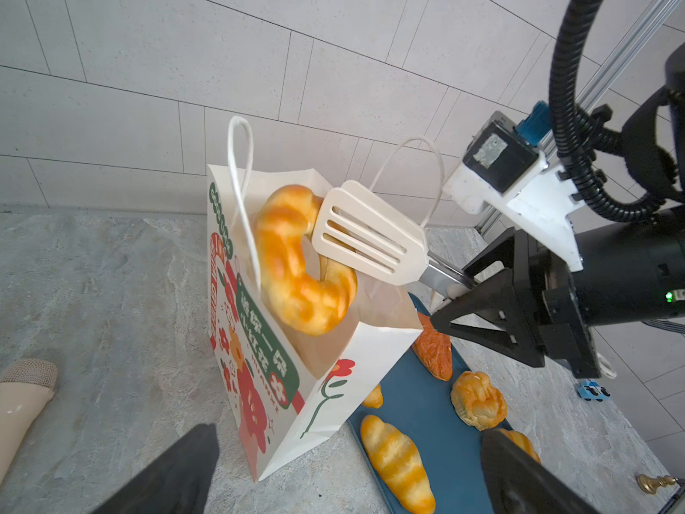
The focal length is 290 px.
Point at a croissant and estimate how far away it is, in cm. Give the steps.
Position in the image: (391, 450)
Edges: (381, 477), (418, 451)
Size in the image = sqrt((418 - 381)^2 + (477 - 451)^2) = 45 px
Physical size: about 5.9 cm
Distance from the camera = focal length * physical size / size in the image = 290 * 5.9 / 45 = 38.0 cm
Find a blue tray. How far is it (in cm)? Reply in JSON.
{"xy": [417, 409], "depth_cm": 47.4}
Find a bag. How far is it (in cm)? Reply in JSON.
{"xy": [297, 379], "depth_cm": 20.7}
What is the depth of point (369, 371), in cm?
23.7
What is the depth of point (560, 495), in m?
0.063
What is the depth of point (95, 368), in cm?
36.2
